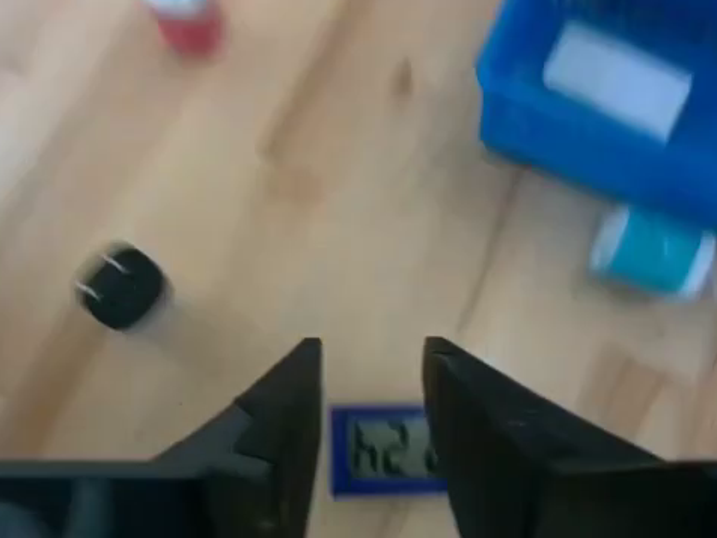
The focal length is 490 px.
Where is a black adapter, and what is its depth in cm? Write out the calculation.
Pixel: (122, 285)
Opposite edges: (92, 313), (148, 258)
Span in the image = √((148 - 92)² + (313 - 258)²) = 78 px
True span ≈ 3.0 cm
Distance from the camera = focal length · true span / span in the image = 490 · 3.0 / 78 = 18.8 cm
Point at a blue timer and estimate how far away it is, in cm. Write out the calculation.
Pixel: (390, 449)
Opposite edges: (383, 406), (388, 495)
Span in the image = √((388 - 383)² + (495 - 406)²) = 89 px
True span ≈ 3.5 cm
Distance from the camera = focal length · true span / span in the image = 490 · 3.5 / 89 = 19.3 cm
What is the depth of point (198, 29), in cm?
23.3
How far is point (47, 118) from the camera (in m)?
0.247
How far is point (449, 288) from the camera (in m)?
0.221
